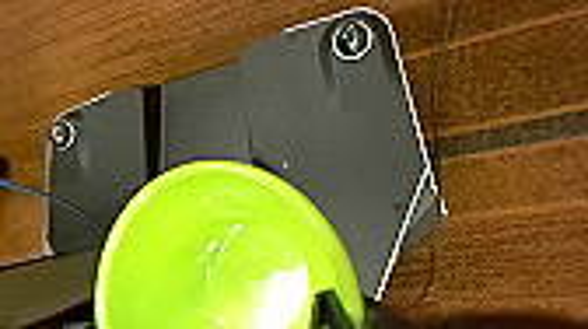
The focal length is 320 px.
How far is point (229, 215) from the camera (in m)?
0.16
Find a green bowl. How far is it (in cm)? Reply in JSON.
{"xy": [222, 253], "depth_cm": 16.9}
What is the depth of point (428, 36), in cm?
65.8
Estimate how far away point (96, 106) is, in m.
0.58
